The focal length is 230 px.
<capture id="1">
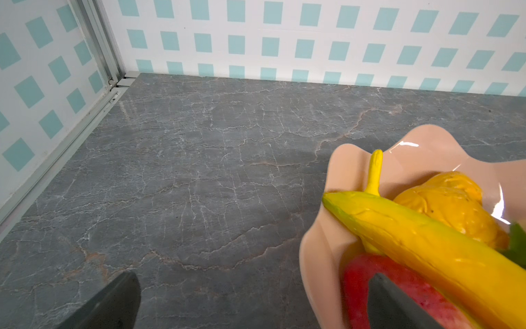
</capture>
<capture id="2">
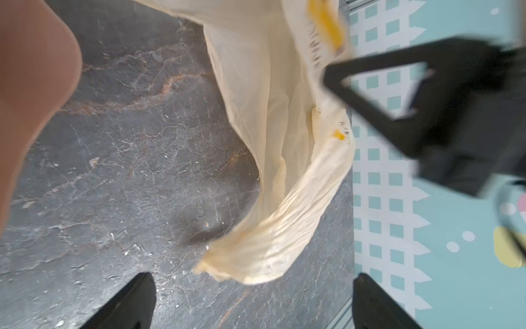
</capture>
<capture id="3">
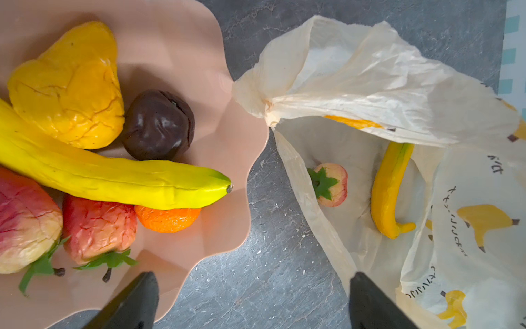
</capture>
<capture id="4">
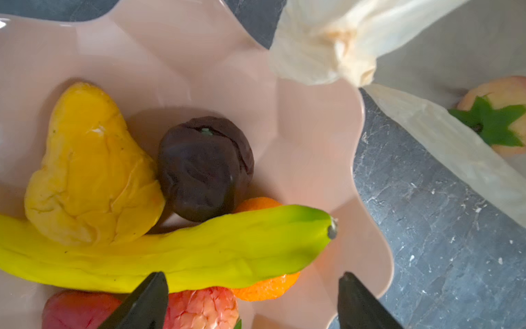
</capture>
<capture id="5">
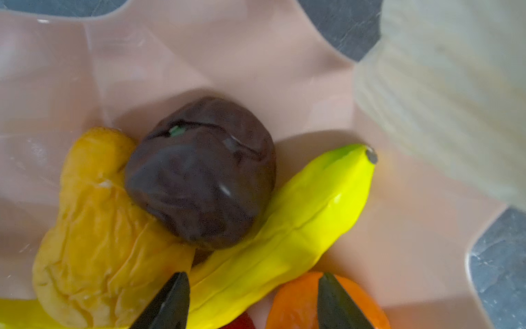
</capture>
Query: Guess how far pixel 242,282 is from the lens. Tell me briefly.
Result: Estimated at 0.110 m.
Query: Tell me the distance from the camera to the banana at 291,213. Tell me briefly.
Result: Close to 0.108 m.
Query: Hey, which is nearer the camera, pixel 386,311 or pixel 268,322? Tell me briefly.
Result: Pixel 268,322, by the look of it.
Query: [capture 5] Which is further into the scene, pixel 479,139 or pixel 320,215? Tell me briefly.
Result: Pixel 479,139 is the farther one.
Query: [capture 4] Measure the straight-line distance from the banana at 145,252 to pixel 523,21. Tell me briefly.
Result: Just about 0.332 m.
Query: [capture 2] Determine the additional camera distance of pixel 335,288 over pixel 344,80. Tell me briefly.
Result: Something like 0.364 m.
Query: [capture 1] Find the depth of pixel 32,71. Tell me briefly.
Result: About 0.284 m from the camera.
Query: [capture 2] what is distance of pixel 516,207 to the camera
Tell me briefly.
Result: 0.474 m, roughly.
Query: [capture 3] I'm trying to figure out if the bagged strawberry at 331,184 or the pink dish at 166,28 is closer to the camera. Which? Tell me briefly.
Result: The pink dish is closer to the camera.
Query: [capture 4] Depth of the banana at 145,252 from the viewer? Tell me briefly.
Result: Somewhere near 0.131 m.
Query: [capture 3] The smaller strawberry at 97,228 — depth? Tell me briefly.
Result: Somewhere near 0.170 m.
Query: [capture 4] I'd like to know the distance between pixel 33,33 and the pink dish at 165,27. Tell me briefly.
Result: Roughly 0.061 m.
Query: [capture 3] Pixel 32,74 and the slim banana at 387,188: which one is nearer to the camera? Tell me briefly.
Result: It looks like pixel 32,74 is nearer.
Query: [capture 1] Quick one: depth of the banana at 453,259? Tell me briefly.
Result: 0.128 m or so.
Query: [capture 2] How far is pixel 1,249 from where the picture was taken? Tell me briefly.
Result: Close to 0.142 m.
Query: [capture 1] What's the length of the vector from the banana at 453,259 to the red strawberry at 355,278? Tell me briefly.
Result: Straight line: 0.051 m.
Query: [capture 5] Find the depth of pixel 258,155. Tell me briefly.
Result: Close to 0.110 m.
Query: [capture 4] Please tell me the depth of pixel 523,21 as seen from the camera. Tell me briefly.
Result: It's about 0.199 m away.
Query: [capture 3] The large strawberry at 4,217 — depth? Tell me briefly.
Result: Looks like 0.134 m.
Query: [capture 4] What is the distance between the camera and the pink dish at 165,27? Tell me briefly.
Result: Looks like 0.115 m.
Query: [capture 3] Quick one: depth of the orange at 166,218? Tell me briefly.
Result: Roughly 0.190 m from the viewpoint.
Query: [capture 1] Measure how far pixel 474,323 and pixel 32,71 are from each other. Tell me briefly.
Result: ~0.477 m
